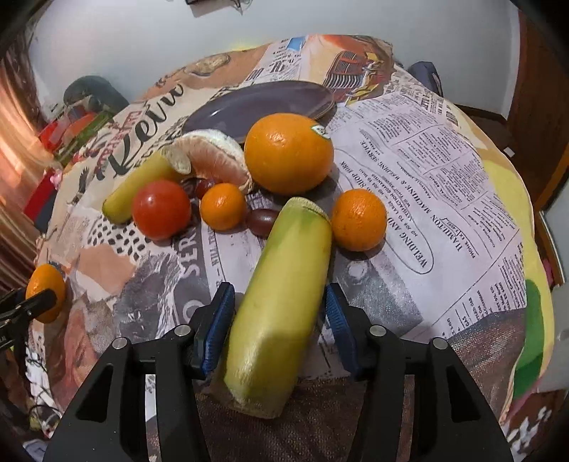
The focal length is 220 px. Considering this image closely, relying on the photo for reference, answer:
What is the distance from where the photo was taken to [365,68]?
0.284 m

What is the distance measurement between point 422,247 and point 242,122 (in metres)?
0.234

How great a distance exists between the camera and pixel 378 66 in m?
0.289

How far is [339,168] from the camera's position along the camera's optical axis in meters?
0.170

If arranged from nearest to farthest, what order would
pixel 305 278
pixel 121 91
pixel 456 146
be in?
pixel 305 278 < pixel 456 146 < pixel 121 91

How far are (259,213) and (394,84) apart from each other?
0.987 feet

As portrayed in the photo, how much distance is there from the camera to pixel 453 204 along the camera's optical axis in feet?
0.408

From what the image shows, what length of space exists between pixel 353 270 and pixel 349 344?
0.196 ft

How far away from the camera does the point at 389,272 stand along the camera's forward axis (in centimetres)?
11.6

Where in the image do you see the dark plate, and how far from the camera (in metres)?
[263, 101], 0.262 metres

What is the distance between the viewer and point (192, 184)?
19.5cm

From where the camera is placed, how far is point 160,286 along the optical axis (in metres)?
0.132

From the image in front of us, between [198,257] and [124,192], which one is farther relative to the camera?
[124,192]

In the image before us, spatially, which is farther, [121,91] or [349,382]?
[121,91]

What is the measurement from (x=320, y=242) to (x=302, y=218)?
16mm

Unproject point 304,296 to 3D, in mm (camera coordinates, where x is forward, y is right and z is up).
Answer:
(96, 12, -27)

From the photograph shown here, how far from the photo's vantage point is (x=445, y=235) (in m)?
0.114

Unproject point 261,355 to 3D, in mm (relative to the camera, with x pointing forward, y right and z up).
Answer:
(80, -7, -49)
